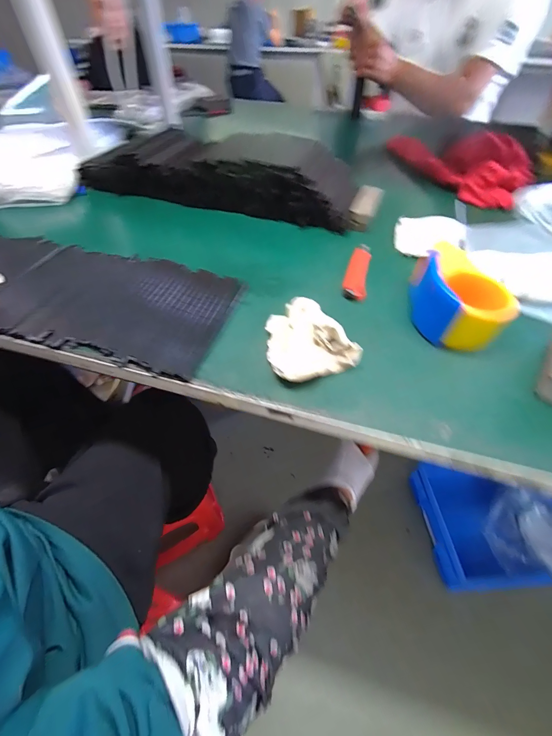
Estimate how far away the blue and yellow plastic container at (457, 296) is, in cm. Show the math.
Endpoints: (417, 261), (495, 338)
Physical size: about 12.0 cm
Apparent size = sqrt((495 - 417)^2 + (338 - 261)^2) = 110 px
Focal length: about 320 px
Depth = focal length * physical size / apparent size = 320 * 12.0 / 110 = 34.9 cm
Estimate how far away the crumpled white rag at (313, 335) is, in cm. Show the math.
Endpoints: (266, 351), (362, 351)
Physical size: about 10.0 cm
Apparent size = 362 - 266 = 96 px
Depth = focal length * physical size / apparent size = 320 * 10.0 / 96 = 33.3 cm
